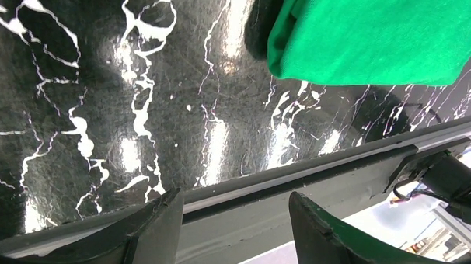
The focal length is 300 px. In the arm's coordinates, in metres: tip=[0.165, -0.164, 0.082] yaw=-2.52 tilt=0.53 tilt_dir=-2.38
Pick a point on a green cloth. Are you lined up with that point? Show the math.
Green cloth: at (395, 26)
Going straight down, the gripper lands at: (180, 115)
Error right in the image ≈ 0.137 m
Error up in the image ≈ 0.044 m
Image right, in the arm's axes = (cos(yaw), sin(yaw)) = (cos(-2.52), sin(-2.52)) = (-0.813, -0.582)
Image up, in the arm's axes = (-sin(yaw), cos(yaw)) = (0.582, -0.813)
Move = error right × image right + error up × image up = 0.137 × (-0.813, -0.582) + 0.044 × (0.582, -0.813) = (-0.086, -0.116) m
Target = tip + move = (0.165, -0.164) + (-0.086, -0.116) = (0.079, -0.280) m
Distance to move = √((-0.086)² + (-0.116)²) = 0.144 m
Lined up (within 0.02 m)? 0.144 ≥ 0.02, so no
